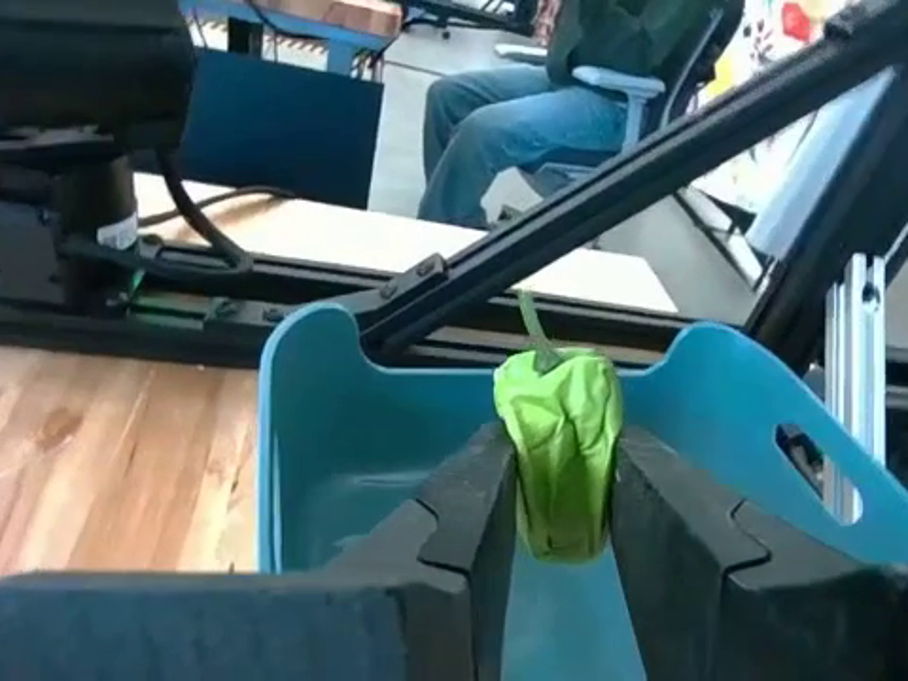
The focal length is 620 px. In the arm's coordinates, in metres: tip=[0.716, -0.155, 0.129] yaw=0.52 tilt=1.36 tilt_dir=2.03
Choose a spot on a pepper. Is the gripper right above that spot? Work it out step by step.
Pepper: at (558, 451)
Where the gripper would land: (567, 453)
Error right in the image ~ -0.005 m
Error up in the image ~ -0.010 m
Image right, in the arm's axes = (cos(yaw), sin(yaw)) = (cos(0.52), sin(0.52)) = (0.868, 0.497)
Image up, in the arm's axes = (-sin(yaw), cos(yaw)) = (-0.497, 0.868)
Move = error right * image right + error up * image up = -0.005 * (0.868, 0.497) + (-0.010) * (-0.497, 0.868) = (0.001, -0.011) m
Goal = tip + move = (0.716, -0.155) + (0.001, -0.011) = (0.717, -0.166) m
Distance to move = sqrt(0.001**2 + (-0.011)**2) = 0.011 m
Lined up (within 0.02 m)? 0.011 < 0.02, so yes
